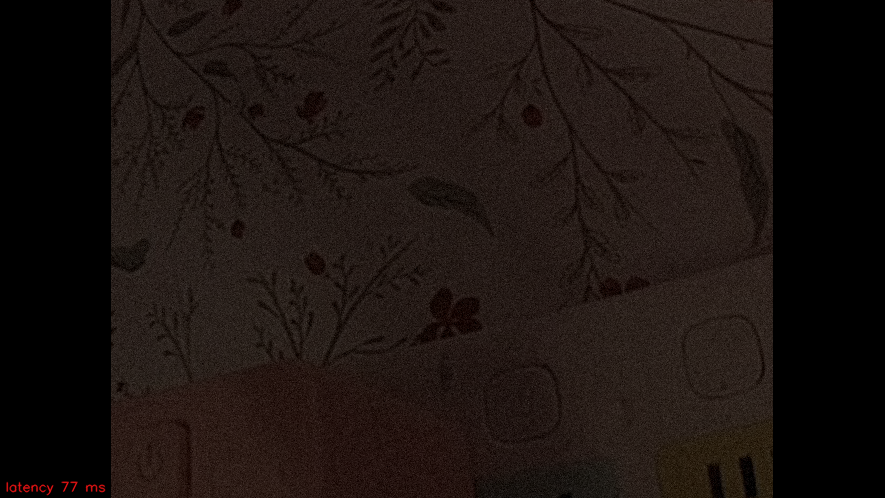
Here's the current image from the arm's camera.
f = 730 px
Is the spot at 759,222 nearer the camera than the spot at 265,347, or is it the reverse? the spot at 759,222
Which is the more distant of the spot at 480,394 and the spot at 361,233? the spot at 361,233
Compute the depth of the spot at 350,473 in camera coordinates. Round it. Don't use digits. ten centimetres
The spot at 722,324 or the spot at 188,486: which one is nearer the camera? the spot at 188,486
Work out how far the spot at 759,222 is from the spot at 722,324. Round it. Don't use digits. five centimetres
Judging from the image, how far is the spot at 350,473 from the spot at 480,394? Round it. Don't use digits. five centimetres
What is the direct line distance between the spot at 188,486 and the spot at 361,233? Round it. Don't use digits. twelve centimetres
